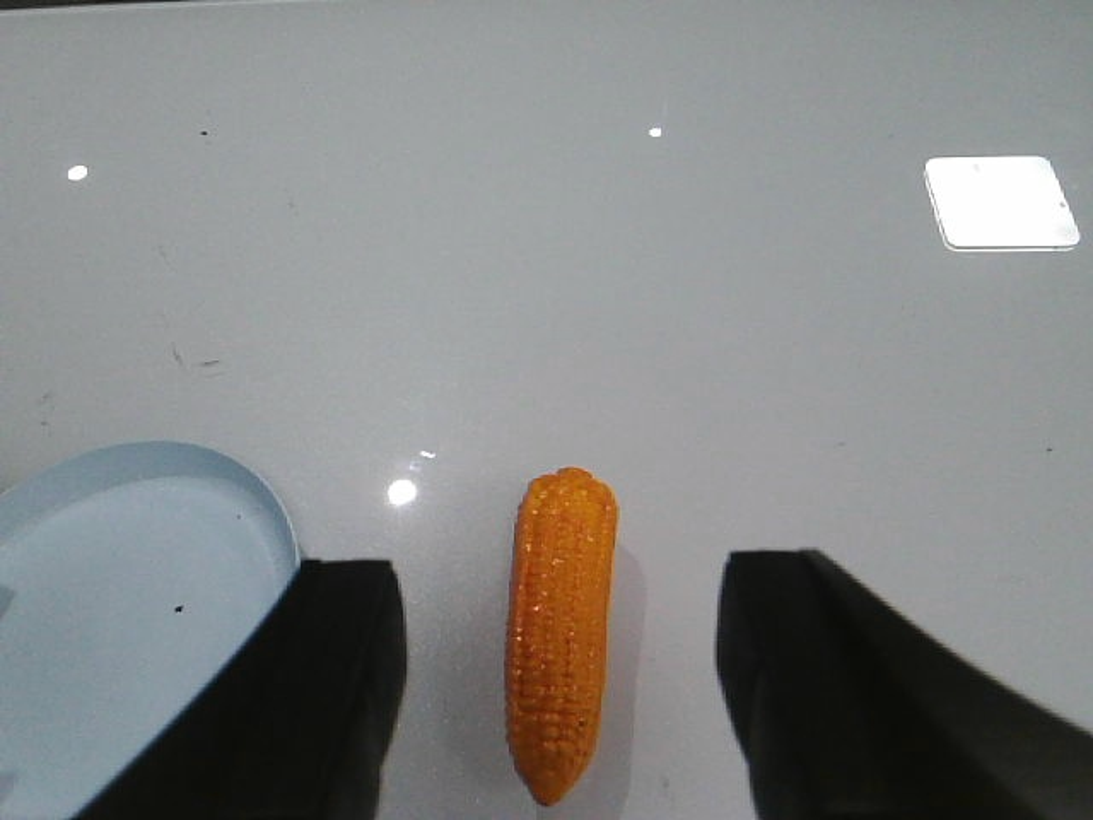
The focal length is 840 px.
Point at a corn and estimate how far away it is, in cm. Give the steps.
Pixel: (555, 658)
Edges: (507, 631), (606, 639)
Apparent size = √((606 − 507)² + (639 − 631)²) = 99 px
True size ≈ 4.0 cm
Distance from the camera = focal length × true size ÷ apparent size = 840 × 4.0 ÷ 99 = 33.9 cm
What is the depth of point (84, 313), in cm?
51.2
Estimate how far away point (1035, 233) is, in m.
0.499
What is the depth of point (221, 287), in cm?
51.8
